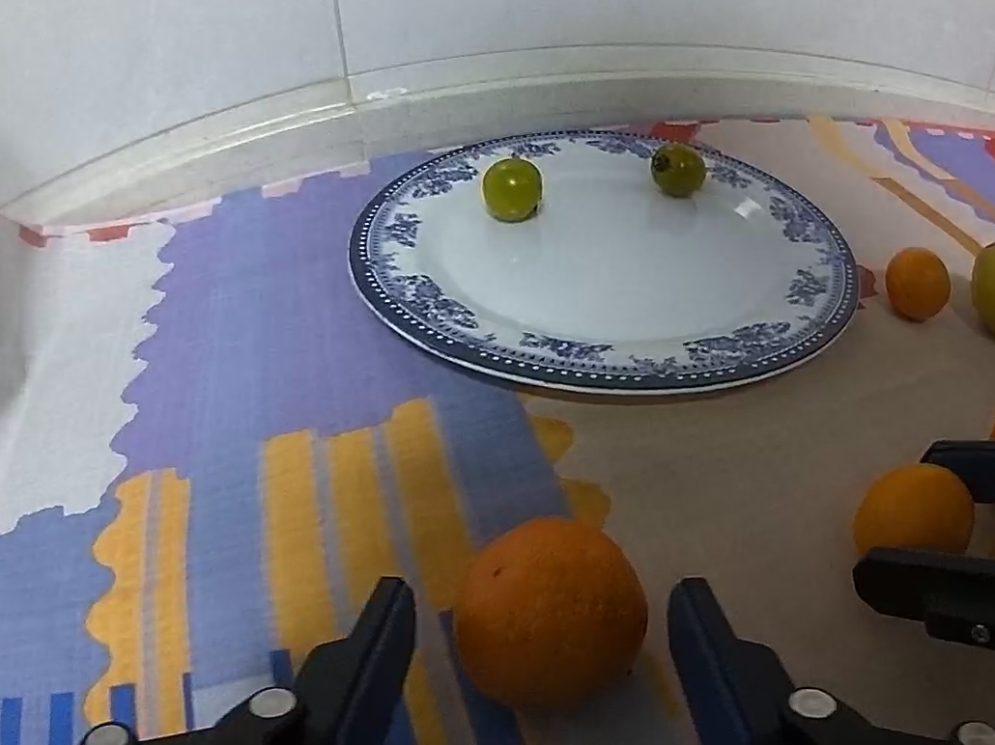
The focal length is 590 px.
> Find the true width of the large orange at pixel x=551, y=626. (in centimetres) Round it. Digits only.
4
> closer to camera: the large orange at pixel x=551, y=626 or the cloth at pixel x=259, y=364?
large orange
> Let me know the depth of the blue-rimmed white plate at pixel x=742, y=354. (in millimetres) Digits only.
184
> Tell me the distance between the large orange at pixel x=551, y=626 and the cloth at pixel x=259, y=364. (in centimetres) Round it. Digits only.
16
